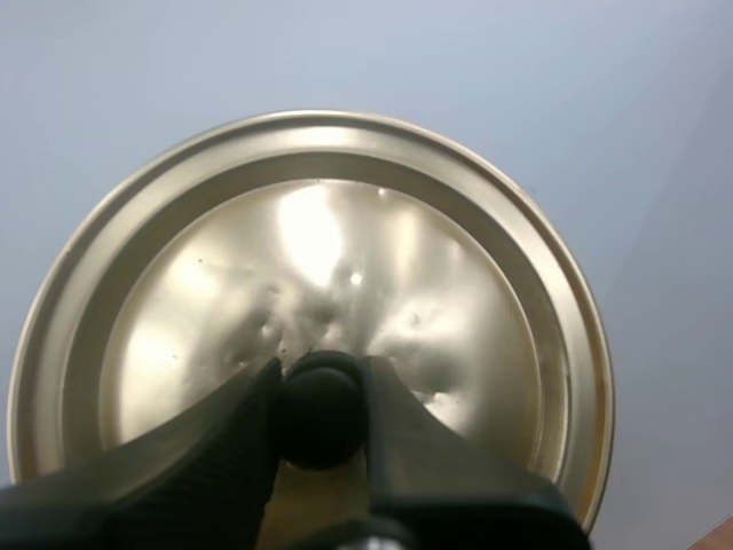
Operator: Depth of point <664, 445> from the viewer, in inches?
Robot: 21.0 inches
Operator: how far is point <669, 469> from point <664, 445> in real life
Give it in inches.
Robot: 1.4 inches
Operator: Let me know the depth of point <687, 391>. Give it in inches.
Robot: 21.0 inches
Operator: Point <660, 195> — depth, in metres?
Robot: 0.479 metres
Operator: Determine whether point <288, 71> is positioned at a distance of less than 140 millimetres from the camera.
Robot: No
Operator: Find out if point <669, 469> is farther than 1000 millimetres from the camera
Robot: No
